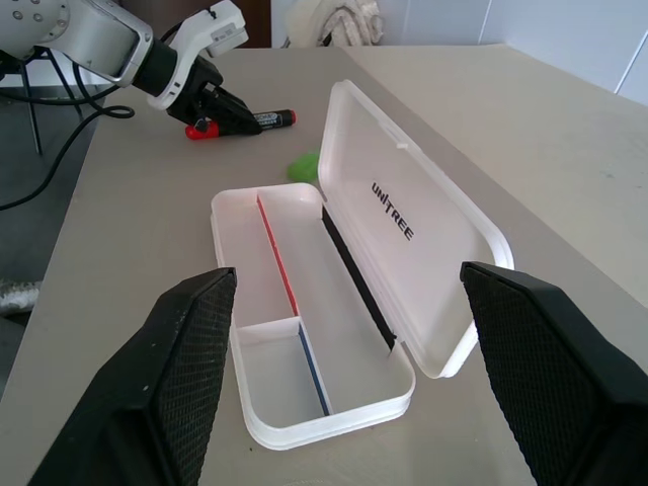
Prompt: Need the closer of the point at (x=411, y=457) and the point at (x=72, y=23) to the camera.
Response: the point at (x=411, y=457)

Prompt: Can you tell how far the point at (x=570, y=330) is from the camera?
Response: 6.6 centimeters

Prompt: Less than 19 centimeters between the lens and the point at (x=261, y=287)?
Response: nope

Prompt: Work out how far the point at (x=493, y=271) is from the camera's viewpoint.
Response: 9.0 centimeters

